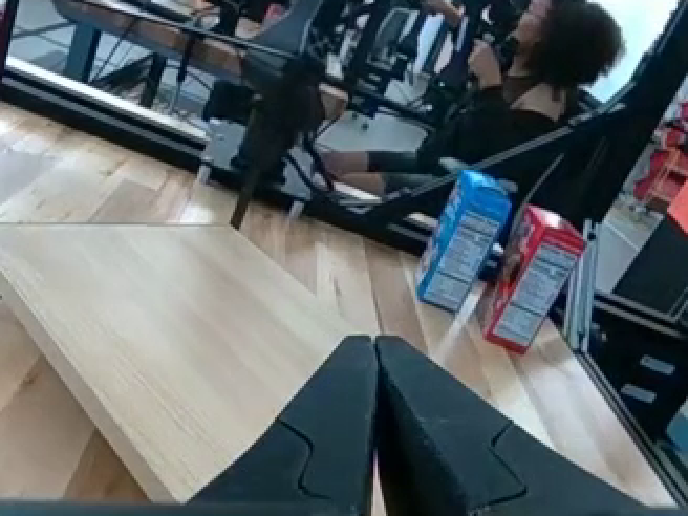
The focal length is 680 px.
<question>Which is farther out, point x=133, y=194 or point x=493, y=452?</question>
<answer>Point x=133, y=194.</answer>
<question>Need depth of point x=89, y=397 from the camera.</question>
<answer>29.3 cm.</answer>
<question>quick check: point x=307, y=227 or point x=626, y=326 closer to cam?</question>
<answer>Point x=307, y=227.</answer>
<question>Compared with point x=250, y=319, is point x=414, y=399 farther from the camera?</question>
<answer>No.</answer>
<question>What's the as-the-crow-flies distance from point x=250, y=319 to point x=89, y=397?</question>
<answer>12.9 cm.</answer>
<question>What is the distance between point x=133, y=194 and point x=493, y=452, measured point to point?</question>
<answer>60.7 cm.</answer>
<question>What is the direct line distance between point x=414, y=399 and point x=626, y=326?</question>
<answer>88.7 cm.</answer>
